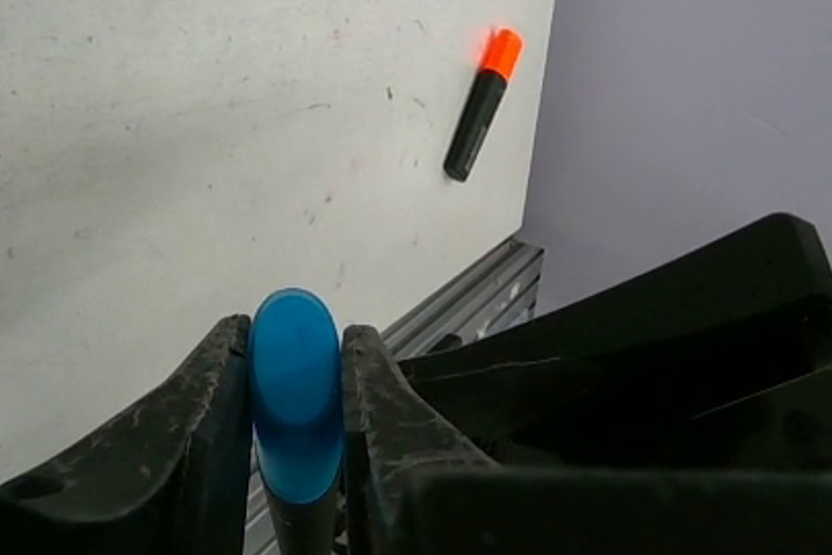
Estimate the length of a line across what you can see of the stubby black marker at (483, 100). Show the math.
Actual size: about 10.8 cm
Opposite edges: (451, 178), (512, 32)
Size in pixels = sqrt((512 - 451)^2 + (178 - 32)^2) = 158 px
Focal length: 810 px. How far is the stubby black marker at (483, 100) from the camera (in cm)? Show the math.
Depth = focal length * actual size / size in pixels = 810 * 10.8 / 158 = 55.4 cm
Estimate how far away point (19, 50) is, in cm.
23.5
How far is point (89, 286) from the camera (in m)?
0.282
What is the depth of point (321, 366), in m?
0.127
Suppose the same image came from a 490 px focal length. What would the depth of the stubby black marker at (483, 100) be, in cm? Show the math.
Depth = focal length * actual size / size in pixels = 490 * 10.8 / 158 = 33.5 cm
